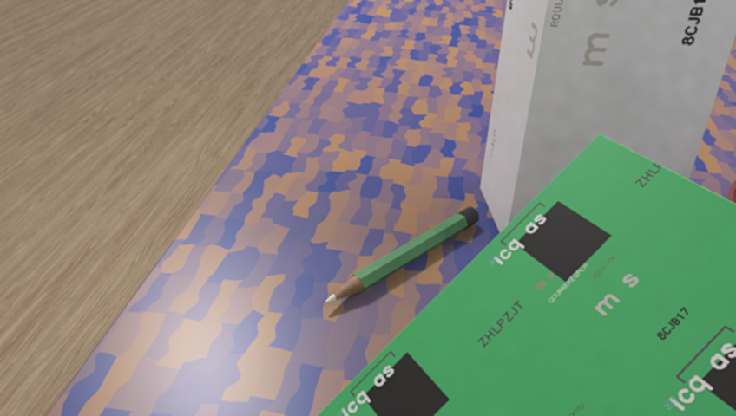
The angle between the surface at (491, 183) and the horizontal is 90°.
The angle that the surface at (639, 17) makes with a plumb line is 0°.
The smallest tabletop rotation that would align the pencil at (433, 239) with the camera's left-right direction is 46°.
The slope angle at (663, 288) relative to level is 37°.
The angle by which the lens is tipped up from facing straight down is 59°.
